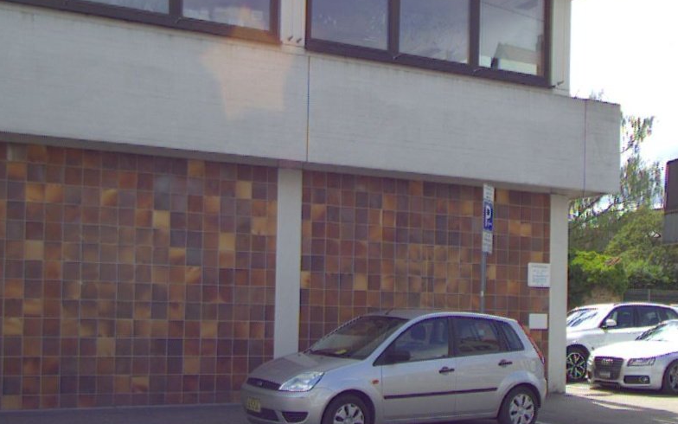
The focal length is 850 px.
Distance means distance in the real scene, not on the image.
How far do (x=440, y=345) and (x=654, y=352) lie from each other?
7.45 metres

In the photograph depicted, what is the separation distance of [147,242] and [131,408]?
7.84 feet

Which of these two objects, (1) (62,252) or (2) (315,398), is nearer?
(2) (315,398)

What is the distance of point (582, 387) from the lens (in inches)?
588

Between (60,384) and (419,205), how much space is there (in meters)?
6.33

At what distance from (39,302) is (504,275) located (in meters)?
7.82

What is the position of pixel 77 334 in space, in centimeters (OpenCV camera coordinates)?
(-360, 160, 1140)

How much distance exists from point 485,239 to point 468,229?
5.42 ft

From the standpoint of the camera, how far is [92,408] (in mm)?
10585

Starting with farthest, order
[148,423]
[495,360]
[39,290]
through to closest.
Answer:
[39,290] → [495,360] → [148,423]

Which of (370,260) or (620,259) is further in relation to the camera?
(620,259)

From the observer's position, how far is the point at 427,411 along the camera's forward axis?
9.86 metres

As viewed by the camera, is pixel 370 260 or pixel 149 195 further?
pixel 370 260

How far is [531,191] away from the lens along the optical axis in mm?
15267

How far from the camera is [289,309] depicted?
42.4 ft

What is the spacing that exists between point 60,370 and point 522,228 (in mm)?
8212

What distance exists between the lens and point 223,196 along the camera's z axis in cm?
1258

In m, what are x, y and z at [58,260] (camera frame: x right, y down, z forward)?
(-3.83, 0.63, 11.38)

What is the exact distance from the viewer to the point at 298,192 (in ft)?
43.1

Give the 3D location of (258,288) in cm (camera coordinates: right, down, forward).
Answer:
(-123, 111, 1275)

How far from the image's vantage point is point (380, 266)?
13.8 m

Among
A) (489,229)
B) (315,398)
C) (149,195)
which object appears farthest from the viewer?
(489,229)

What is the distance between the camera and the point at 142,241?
1194 cm
